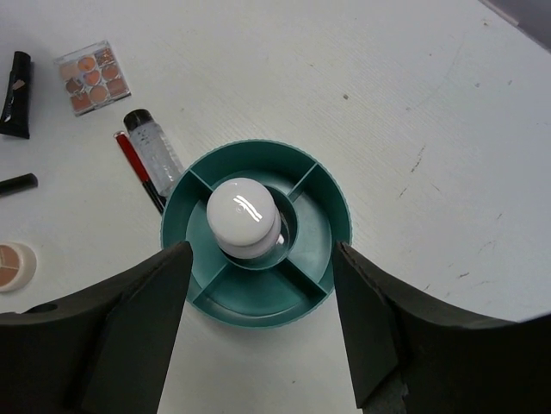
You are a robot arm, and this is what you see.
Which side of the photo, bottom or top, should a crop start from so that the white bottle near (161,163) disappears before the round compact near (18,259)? top
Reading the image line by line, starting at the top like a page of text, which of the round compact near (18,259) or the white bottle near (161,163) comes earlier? the white bottle
